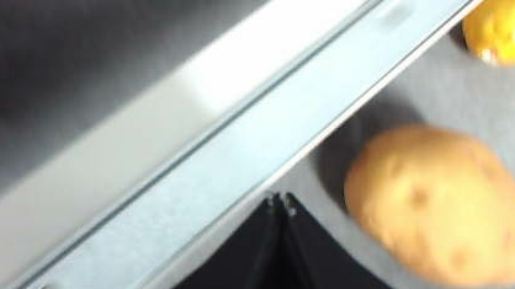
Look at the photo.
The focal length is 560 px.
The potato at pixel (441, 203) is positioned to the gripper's right.
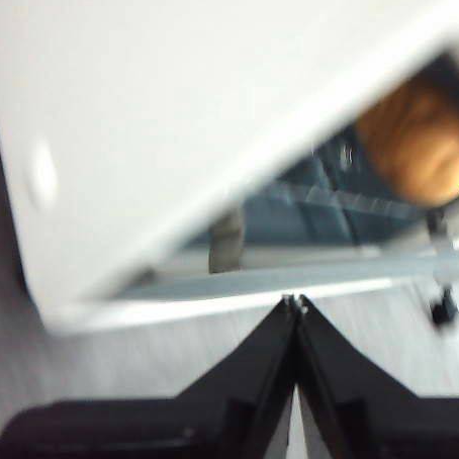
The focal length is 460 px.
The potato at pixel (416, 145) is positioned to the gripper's right.
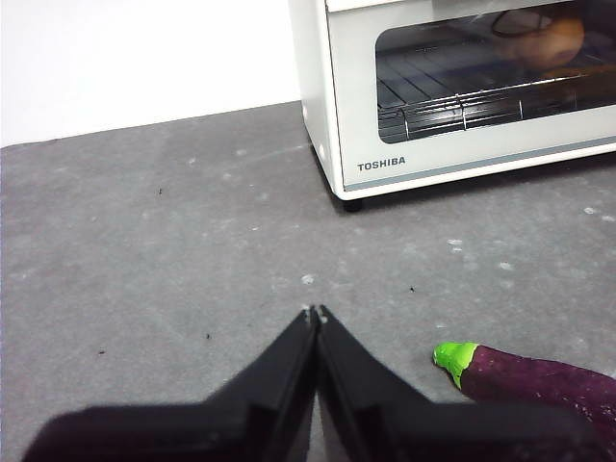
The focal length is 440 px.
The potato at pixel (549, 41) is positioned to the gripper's right.
